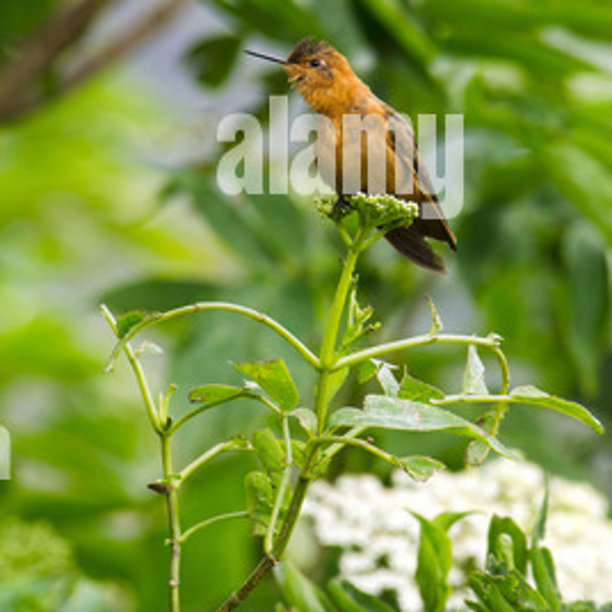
Q: I'd like to know the width of the perched bird. Measure in cm. Format: JSON
A: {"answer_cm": 3.6}
Q: Okay, and how long is the green leaf near (412, 419) in cm? Format: JSON
A: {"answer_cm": 6.0}
